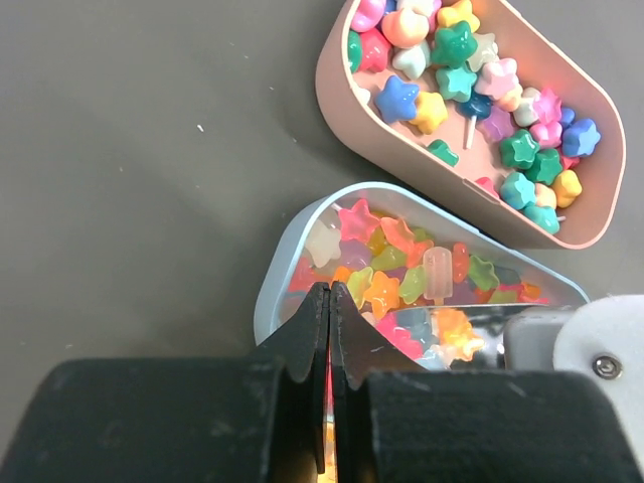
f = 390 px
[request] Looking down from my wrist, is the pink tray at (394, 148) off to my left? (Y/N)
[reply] N.
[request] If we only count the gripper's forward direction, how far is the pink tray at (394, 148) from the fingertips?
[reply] 2.7 inches forward.
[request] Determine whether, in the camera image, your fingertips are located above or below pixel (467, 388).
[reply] Above.
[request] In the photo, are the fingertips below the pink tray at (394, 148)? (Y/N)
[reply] Y.
